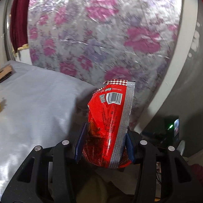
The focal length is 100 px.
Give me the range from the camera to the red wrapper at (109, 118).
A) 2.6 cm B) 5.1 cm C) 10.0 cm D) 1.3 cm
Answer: C) 10.0 cm
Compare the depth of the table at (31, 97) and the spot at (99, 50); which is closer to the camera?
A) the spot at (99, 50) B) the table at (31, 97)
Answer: B) the table at (31, 97)
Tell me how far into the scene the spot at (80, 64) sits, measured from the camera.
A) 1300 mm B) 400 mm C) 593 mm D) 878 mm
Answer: B) 400 mm
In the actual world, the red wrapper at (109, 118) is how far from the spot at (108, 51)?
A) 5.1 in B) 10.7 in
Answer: B) 10.7 in
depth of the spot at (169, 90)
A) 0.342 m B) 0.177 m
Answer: A) 0.342 m
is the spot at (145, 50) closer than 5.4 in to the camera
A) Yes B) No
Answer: B) No
